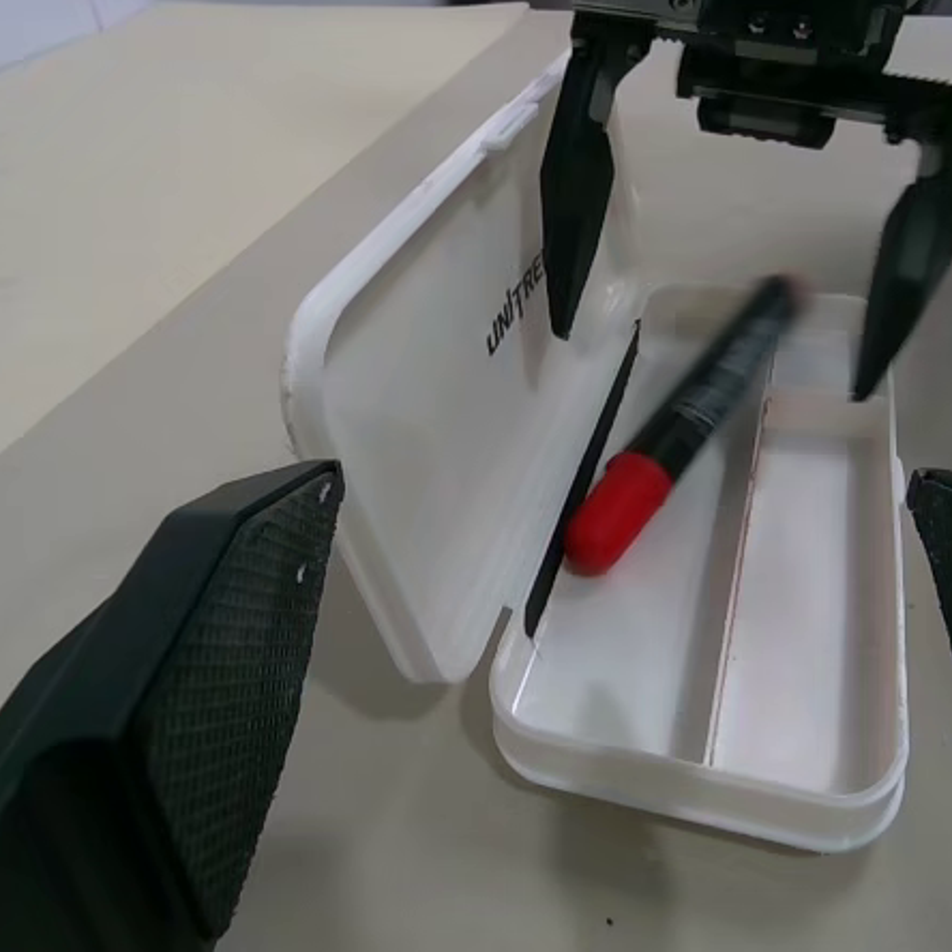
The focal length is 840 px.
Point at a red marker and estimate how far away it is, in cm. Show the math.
Position in the image: (682, 425)
Edge pixels: (658, 406), (705, 443)
Size in pixels = √((705 - 658)² + (443 - 406)²) = 60 px
True size ≈ 1.6 cm
Depth = focal length · true size / size in pixels = 840 · 1.6 / 60 = 22.4 cm
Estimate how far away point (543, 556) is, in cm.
19.6
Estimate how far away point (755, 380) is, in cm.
25.0
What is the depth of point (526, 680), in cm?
18.0
